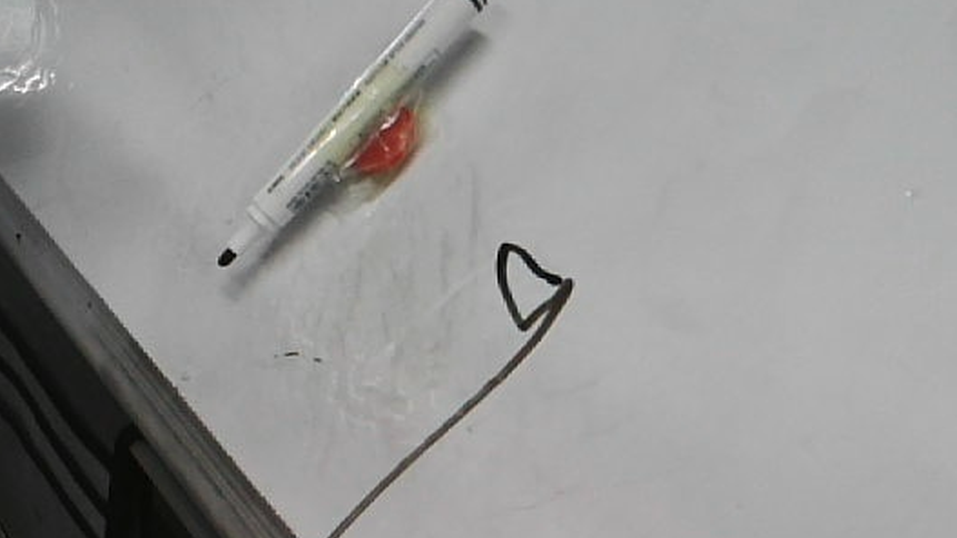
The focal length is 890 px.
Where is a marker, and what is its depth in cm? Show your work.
Location: (442, 22)
Edge pixels: (337, 107), (371, 137)
Apparent size = √((371 - 337)² + (137 - 107)²) = 45 px
True size ≈ 1.6 cm
Distance from the camera = focal length · true size / apparent size = 890 · 1.6 / 45 = 31.6 cm
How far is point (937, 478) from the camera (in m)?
0.230
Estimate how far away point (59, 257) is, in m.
0.394
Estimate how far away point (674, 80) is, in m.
0.294
